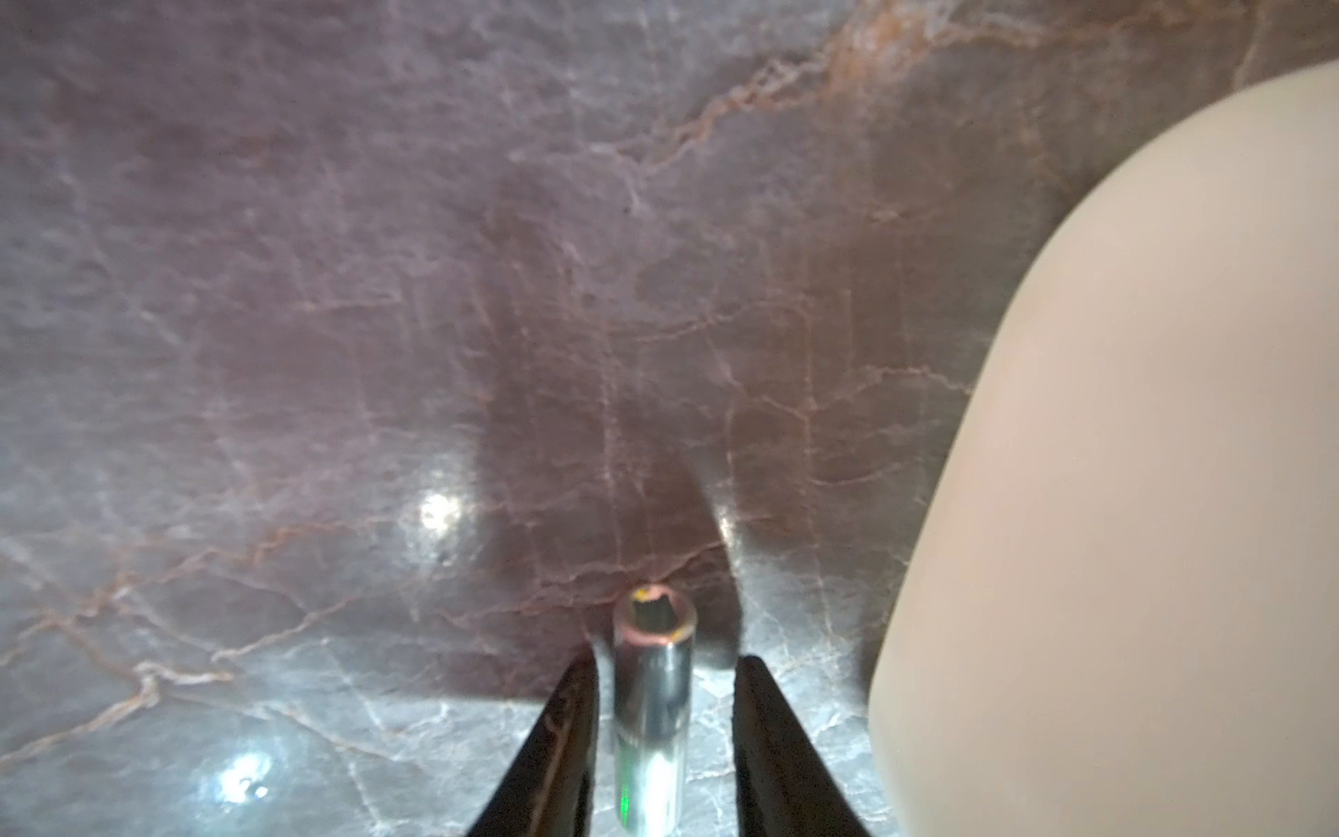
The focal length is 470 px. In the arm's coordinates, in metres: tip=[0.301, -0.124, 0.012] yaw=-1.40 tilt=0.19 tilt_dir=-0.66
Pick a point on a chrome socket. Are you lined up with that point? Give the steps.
Chrome socket: pixel (653, 696)
Where the gripper would land: (665, 681)
Gap right in the picture ≈ -0.003 m
Gap up in the picture ≈ 0.001 m
Picture right, in the arm's axes = (cos(yaw), sin(yaw)) = (cos(-1.40), sin(-1.40)) = (0.170, -0.985)
Picture up, in the arm's axes = (-sin(yaw), cos(yaw)) = (0.985, 0.170)
Move = gap right * picture right + gap up * picture up = -0.003 * (0.170, -0.985) + 0.001 * (0.985, 0.170) = (0.000, 0.003) m
Target = tip + move = (0.301, -0.124) + (0.000, 0.003) = (0.301, -0.121) m
Length of the move = sqrt(0.000^2 + 0.003^2) = 0.003 m
Lined up (within 0.02 m)? 0.003 < 0.02, so yes
